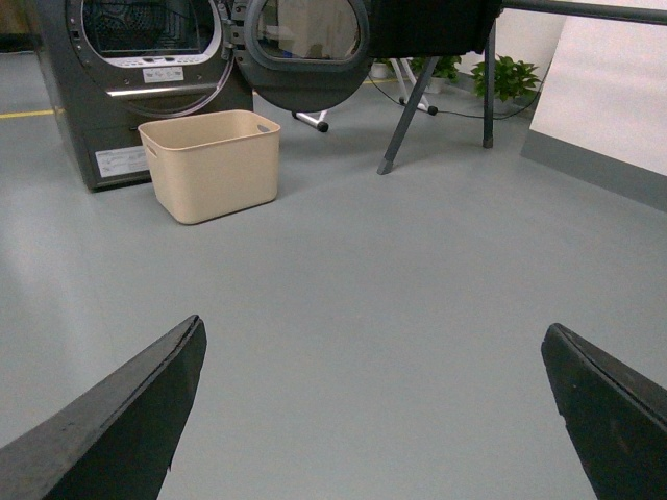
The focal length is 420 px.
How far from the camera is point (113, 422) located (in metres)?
0.066

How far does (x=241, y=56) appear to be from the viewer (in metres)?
1.239

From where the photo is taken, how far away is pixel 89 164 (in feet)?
4.015

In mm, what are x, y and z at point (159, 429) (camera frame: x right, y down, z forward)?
(-34, 34, 81)

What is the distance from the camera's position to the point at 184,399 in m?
0.090

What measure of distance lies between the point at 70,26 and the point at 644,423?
137.7 cm

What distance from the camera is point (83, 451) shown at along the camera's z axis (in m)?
0.060

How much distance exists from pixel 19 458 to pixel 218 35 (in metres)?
1.435

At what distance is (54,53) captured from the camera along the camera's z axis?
42.00 inches

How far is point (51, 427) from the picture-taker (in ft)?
0.213

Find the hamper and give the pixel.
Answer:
(214, 164)

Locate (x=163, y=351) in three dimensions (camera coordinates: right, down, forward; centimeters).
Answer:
(-3.4, 1.9, 8.4)

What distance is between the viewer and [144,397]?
0.241 feet

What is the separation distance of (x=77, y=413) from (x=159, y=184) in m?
1.229
